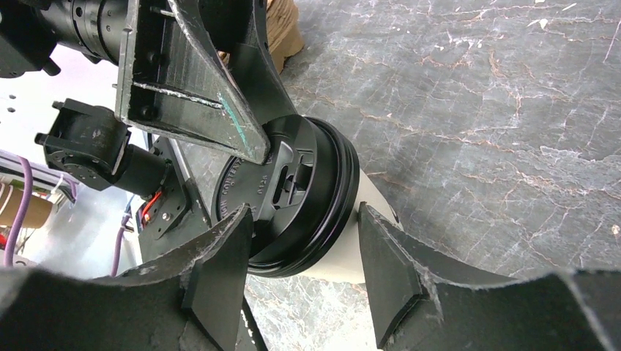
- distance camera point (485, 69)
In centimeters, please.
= 24.6
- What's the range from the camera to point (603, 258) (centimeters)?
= 16.4
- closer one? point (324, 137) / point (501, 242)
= point (324, 137)
